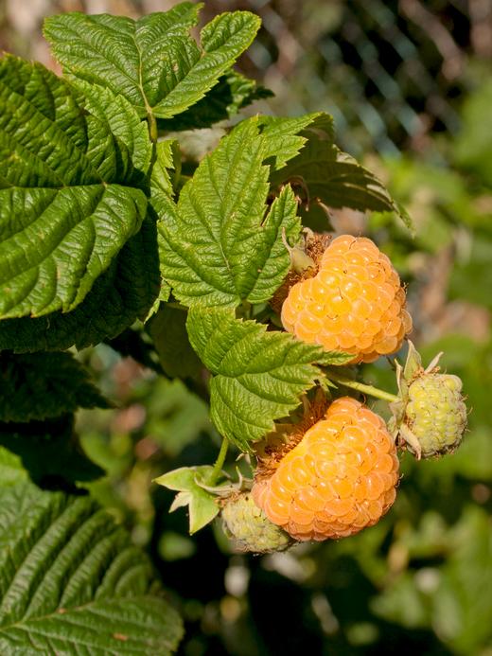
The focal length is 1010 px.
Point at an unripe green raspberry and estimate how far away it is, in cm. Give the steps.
Location: (436, 413)
Endpoints: (435, 373), (437, 453)
Apparent size = √((437 − 435)² + (453 − 373)²) = 80 px
True size ≈ 1.2 cm
Distance = focal length × true size ÷ apparent size = 1010 × 1.2 ÷ 80 = 15.2 cm
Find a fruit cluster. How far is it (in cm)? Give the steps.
Location: (344, 434)
Endpoints: (310, 539), (384, 255)
Apparent size = √((384 − 310)² + (539 − 255)²) = 293 px
True size ≈ 4.3 cm
Distance = focal length × true size ÷ apparent size = 1010 × 4.3 ÷ 293 = 14.8 cm
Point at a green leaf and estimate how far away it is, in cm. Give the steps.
Location: (150, 53)
Endpoints: (52, 51), (237, 55)
Apparent size = √((237 − 52)² + (55 − 51)²) = 185 px
True size ≈ 3.0 cm
Distance = focal length × true size ÷ apparent size = 1010 × 3.0 ÷ 185 = 16.4 cm
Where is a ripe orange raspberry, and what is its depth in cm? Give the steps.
Location: (332, 476)
Endpoints: (277, 525), (385, 429)
Apparent size = √((385 − 277)² + (525 − 429)²) = 144 px
True size ≈ 2.1 cm
Distance = focal length × true size ÷ apparent size = 1010 × 2.1 ÷ 144 = 14.7 cm
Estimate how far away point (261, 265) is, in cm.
15.0
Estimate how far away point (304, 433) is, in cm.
15.1
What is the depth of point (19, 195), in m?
0.14
